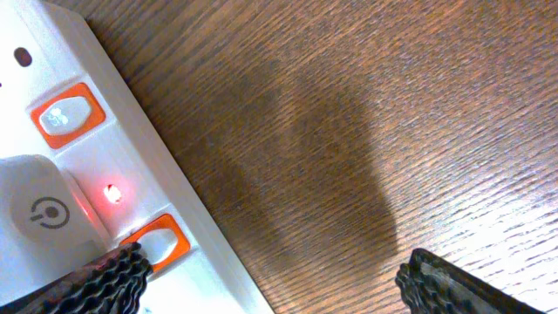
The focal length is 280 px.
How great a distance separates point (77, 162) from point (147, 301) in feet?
0.18

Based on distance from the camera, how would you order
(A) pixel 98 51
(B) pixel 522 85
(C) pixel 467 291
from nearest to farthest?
(C) pixel 467 291, (B) pixel 522 85, (A) pixel 98 51

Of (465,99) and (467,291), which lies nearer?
(467,291)

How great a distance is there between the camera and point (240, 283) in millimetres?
109

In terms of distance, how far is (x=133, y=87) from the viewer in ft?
0.38

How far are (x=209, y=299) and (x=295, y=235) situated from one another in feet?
0.13

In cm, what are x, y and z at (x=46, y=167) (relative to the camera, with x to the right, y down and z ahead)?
(-6.8, 0.3, 8.3)

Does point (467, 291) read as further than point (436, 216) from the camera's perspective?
No

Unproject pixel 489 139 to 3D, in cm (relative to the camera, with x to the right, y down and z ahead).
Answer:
(7.2, -0.6, 9.5)

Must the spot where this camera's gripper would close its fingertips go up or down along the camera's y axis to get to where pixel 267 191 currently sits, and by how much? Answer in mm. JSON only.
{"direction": "up", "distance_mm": 21}

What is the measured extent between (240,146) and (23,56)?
0.08 metres

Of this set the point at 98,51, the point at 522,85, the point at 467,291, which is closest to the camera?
the point at 467,291

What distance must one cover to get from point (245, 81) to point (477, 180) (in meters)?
0.09

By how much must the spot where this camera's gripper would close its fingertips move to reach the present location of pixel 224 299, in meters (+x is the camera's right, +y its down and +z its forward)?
(-0.018, 0.017, 0.006)

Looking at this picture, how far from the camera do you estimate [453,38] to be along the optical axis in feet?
0.30

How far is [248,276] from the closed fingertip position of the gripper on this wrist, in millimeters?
29

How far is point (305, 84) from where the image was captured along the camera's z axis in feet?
0.34

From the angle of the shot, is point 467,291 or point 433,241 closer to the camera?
point 467,291

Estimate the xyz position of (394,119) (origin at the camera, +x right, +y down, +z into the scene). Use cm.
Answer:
(4.2, -1.3, 10.0)

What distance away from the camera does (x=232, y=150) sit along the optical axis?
4.44 inches

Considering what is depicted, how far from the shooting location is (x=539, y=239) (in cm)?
9.6

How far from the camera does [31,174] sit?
0.08m

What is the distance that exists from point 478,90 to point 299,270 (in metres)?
0.09

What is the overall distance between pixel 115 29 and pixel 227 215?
3.49 inches

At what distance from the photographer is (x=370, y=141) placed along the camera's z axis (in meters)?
0.10

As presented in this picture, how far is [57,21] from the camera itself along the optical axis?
0.10 m

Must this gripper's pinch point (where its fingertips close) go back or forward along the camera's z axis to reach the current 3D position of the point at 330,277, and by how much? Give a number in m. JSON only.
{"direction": "forward", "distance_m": 0.019}
